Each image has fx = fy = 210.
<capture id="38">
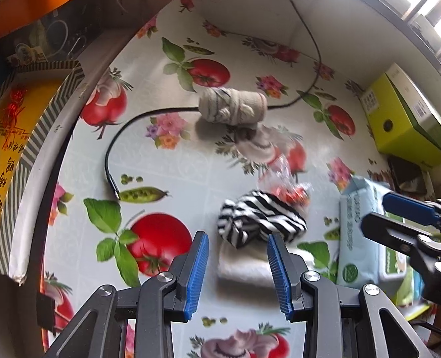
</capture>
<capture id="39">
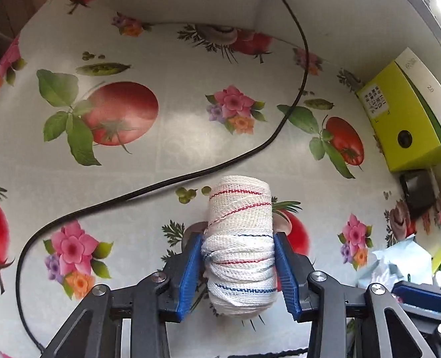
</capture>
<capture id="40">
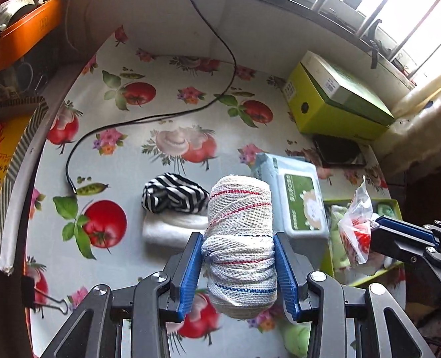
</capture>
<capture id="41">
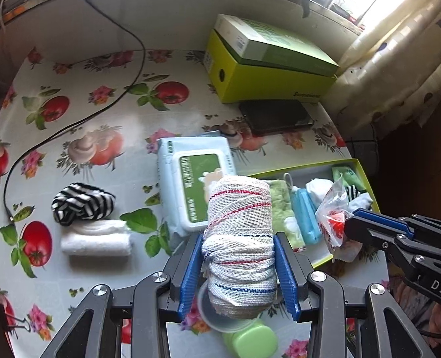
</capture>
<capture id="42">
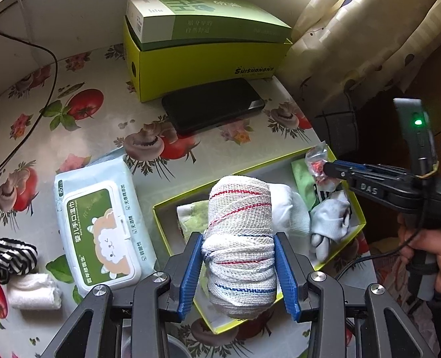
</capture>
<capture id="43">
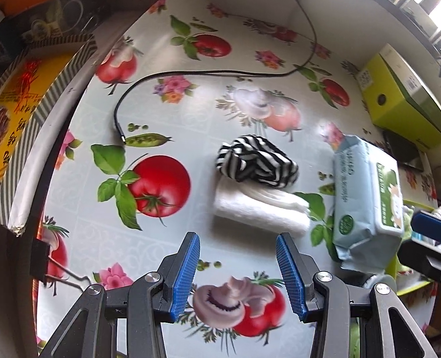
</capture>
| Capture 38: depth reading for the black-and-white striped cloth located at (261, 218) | 6.9in. |
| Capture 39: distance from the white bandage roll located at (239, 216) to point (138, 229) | 2.7in. |
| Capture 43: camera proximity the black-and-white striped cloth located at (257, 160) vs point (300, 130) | The black-and-white striped cloth located at (257, 160). |
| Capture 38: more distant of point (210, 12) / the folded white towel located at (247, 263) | Point (210, 12). |
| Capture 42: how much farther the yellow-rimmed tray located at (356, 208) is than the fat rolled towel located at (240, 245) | 7.1in. |
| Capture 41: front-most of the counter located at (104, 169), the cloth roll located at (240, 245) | The cloth roll. |
